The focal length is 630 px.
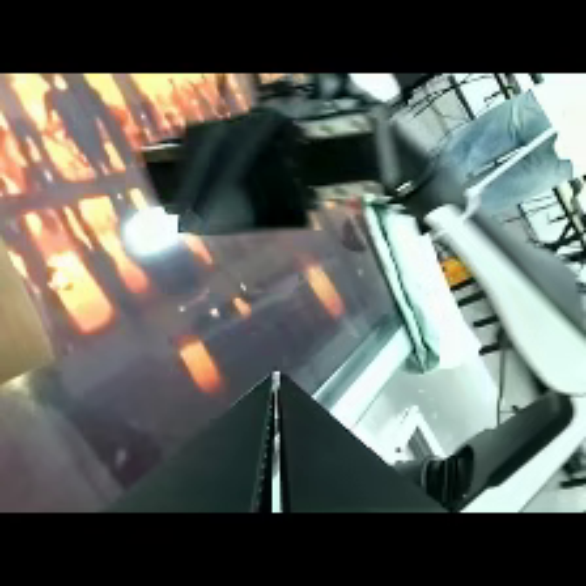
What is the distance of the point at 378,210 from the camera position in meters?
1.07

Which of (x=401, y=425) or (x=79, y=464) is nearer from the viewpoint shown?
(x=79, y=464)

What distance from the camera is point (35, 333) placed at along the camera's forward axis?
523 millimetres

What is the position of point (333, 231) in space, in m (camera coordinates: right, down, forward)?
(0.093, -0.110, 0.966)

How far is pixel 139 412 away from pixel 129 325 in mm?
84

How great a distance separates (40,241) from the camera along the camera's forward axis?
561 millimetres

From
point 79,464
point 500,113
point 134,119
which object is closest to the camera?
point 79,464

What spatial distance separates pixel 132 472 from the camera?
0.55 metres

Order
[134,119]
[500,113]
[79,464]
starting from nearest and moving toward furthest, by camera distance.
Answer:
[79,464], [134,119], [500,113]

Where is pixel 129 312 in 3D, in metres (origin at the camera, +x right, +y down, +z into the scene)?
(-0.139, 0.009, 0.609)

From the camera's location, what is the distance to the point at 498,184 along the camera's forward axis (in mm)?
2094

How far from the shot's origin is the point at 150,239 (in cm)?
66.7

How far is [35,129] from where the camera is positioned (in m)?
0.60

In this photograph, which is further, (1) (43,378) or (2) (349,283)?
(2) (349,283)

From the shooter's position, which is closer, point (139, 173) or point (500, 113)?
point (139, 173)

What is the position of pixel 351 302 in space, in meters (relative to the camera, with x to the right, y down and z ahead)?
(0.117, -0.001, 0.934)

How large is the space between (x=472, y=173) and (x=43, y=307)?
74.52 inches

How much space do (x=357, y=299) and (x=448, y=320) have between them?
0.685ft

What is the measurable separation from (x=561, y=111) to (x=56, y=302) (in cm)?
188.1

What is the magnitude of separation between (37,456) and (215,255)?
0.33 metres

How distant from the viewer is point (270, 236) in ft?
2.75

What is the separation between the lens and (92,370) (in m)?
0.55

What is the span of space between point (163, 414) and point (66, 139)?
29.0cm
